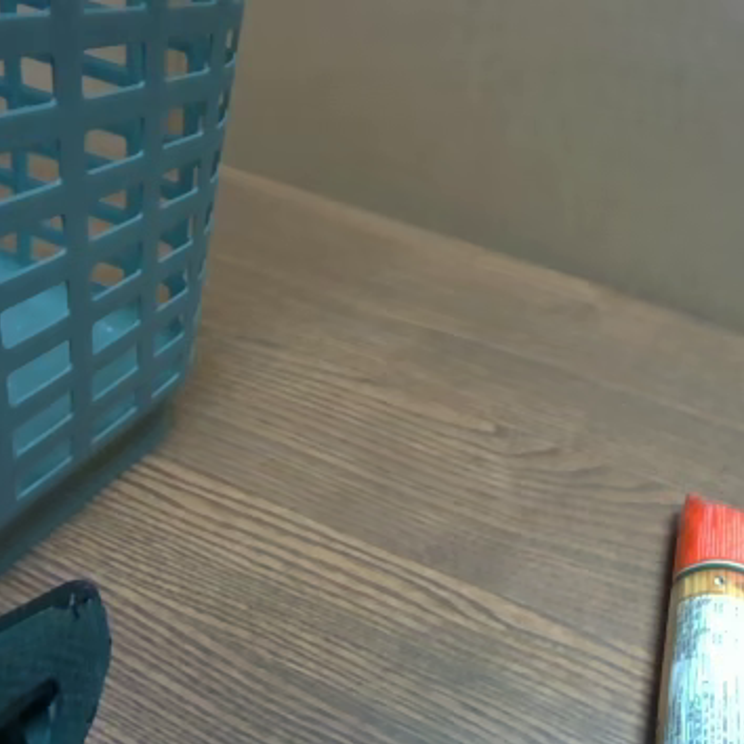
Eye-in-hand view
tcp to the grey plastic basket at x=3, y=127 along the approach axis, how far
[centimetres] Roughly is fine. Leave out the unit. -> 11
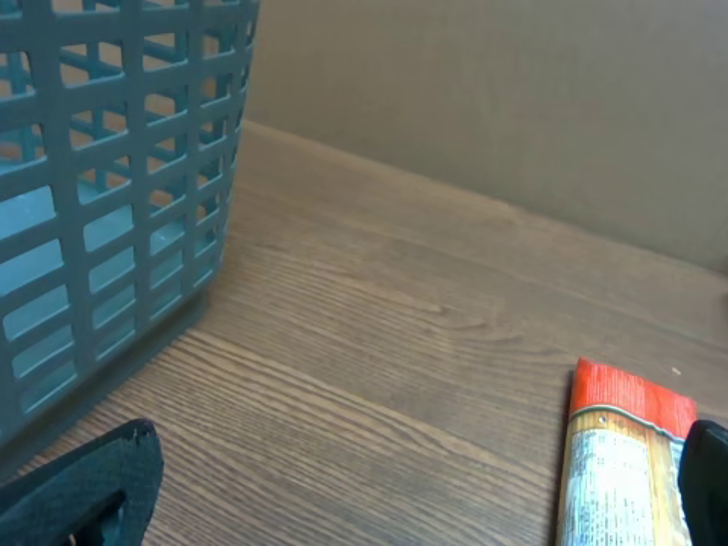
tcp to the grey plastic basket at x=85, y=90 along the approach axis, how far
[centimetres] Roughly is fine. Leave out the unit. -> 11
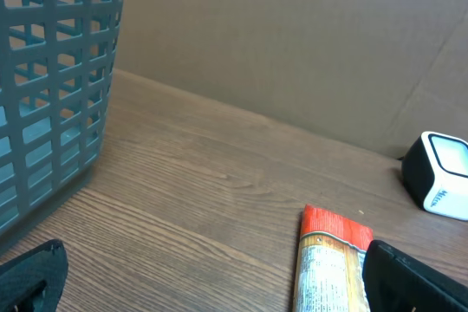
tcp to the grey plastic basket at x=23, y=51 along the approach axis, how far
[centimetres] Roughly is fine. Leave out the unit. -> 11
